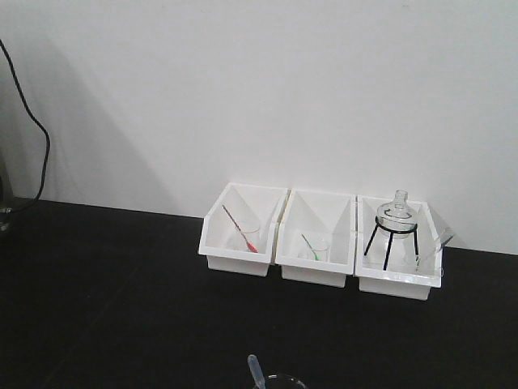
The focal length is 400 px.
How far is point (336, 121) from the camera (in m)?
0.89
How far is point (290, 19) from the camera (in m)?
0.83
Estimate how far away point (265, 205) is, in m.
1.00
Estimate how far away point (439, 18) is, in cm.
77.3
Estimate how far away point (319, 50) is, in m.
0.84
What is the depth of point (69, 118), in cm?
104.8
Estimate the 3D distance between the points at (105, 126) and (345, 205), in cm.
64.5
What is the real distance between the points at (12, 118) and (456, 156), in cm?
112.2
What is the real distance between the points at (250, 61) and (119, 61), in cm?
32.5
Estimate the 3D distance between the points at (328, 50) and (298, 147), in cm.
22.3
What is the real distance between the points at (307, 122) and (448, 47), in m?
0.32
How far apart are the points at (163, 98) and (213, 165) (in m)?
0.20
